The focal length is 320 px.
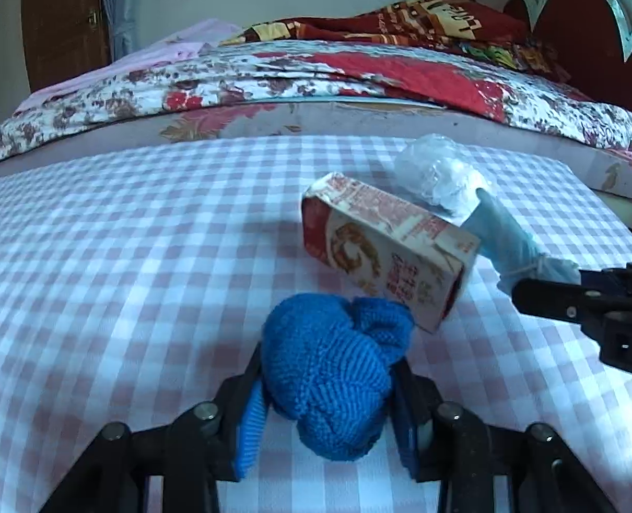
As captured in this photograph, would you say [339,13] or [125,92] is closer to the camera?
[125,92]

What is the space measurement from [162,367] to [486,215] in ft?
0.628

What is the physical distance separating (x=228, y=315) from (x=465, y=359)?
0.461ft

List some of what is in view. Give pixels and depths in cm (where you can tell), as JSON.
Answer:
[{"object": "red headboard", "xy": [613, 38]}, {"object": "pink-and-white checked cloth", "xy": [101, 253], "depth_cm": 22.6}, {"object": "floral quilt", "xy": [283, 75], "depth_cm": 41.1}, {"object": "door", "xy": [59, 1]}, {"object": "balled blue knitted cloth", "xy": [336, 367], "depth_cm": 8.6}]

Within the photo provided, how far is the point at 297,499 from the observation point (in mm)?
108

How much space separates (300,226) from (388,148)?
0.186 metres

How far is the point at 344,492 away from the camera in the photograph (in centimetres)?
11.0

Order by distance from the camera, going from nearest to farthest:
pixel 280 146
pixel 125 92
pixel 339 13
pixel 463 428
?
1. pixel 463 428
2. pixel 280 146
3. pixel 125 92
4. pixel 339 13

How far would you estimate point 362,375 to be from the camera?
0.086 meters

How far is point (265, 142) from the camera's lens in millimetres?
380

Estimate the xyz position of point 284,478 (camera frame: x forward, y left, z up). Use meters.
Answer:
(0.115, 0.015, -0.097)

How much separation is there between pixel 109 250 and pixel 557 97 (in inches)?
31.41

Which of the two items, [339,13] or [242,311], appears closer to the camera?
[242,311]

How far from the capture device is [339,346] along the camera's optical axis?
3.53 inches

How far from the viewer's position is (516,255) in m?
0.139

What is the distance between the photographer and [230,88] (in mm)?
414

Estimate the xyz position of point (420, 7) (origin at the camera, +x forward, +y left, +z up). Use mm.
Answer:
(1121, -483, 1201)

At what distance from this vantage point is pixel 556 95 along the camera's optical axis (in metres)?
0.484
